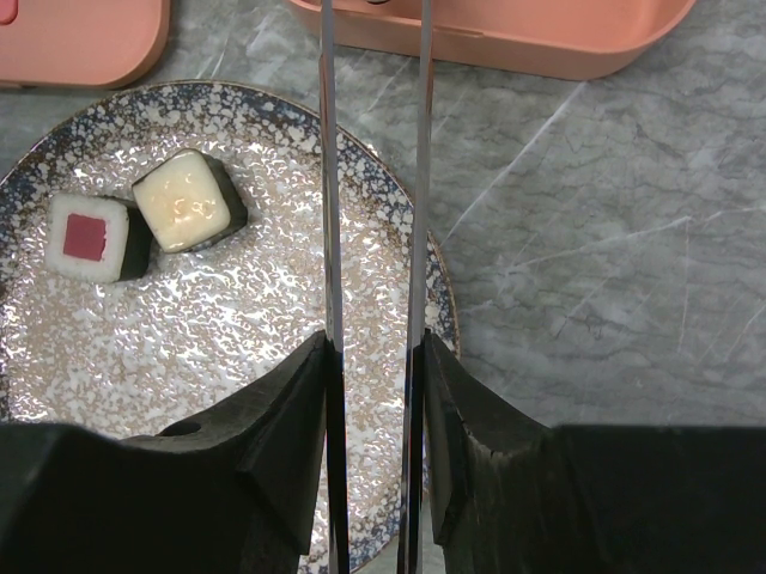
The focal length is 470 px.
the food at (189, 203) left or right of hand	left
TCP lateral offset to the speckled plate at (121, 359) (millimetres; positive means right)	-145
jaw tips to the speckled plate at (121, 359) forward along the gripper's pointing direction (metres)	0.05
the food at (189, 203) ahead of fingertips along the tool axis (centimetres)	9
